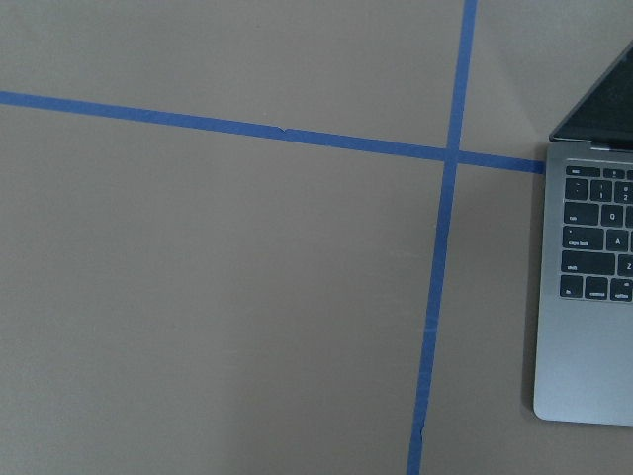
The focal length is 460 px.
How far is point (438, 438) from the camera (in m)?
0.358
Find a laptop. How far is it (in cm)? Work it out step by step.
Location: (584, 378)
Opposite edges: (583, 97), (583, 422)
Size in pixels = 422 - 97 = 325 px
Actual size ~ 24.1 cm
Distance = focal length * actual size / size in pixels = 460 * 24.1 / 325 = 34.1 cm
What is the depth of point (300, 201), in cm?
36.1
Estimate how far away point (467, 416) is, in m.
0.359
